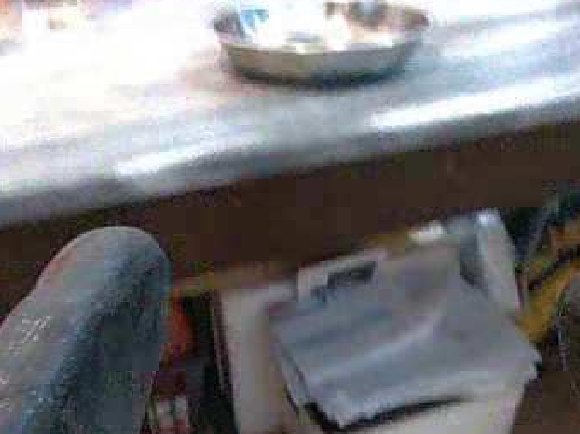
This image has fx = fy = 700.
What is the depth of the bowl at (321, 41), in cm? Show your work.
Physical size ≈ 13.1 cm
Opposite edges: (219, 41), (421, 41)
Size in pixels = 421 - 219 = 202 px
Distance from the camera = focal length * physical size / size in pixels = 700 * 13.1 / 202 = 45.4 cm
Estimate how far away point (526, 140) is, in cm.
44.4
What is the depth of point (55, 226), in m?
0.342
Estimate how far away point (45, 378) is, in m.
0.064
